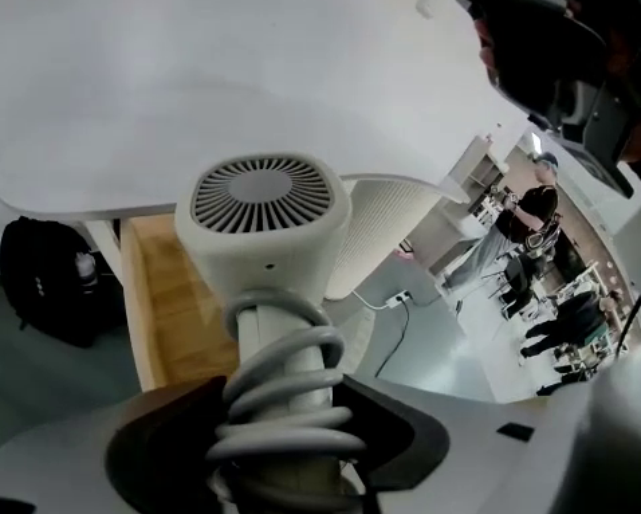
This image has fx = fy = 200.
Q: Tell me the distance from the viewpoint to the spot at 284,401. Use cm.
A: 7.1 centimeters
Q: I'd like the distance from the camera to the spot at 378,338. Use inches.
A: 36.5 inches
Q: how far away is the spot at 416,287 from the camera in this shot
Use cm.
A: 130.6 centimeters
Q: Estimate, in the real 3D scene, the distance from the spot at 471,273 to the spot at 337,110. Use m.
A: 1.586 meters
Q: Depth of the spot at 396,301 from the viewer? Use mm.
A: 1112 millimeters
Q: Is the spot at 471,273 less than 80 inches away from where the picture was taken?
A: yes
